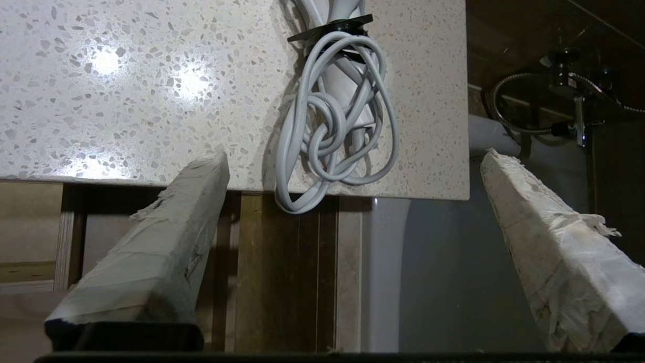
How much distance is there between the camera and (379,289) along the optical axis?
0.547 metres

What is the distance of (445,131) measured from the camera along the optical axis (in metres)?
0.308

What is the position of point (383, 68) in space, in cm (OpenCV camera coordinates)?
(3.6, -6.8, 20.1)

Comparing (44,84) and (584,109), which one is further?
(584,109)

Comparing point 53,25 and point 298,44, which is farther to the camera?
point 298,44

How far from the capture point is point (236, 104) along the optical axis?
8.21 inches

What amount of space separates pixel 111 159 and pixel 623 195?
1.220m

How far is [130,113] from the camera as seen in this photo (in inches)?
7.04

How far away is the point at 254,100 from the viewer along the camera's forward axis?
0.703 feet

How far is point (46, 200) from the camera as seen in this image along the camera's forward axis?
2.555 feet

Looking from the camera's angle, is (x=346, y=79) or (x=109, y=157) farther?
(x=346, y=79)

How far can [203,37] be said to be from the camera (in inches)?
7.88

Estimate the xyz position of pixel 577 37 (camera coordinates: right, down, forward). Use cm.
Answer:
(43.1, -24.4, 55.7)

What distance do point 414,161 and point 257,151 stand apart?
140 mm

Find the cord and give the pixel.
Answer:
(328, 128)

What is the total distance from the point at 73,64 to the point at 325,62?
0.127 m

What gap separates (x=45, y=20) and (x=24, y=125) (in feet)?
0.170

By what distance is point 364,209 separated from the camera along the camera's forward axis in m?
0.555
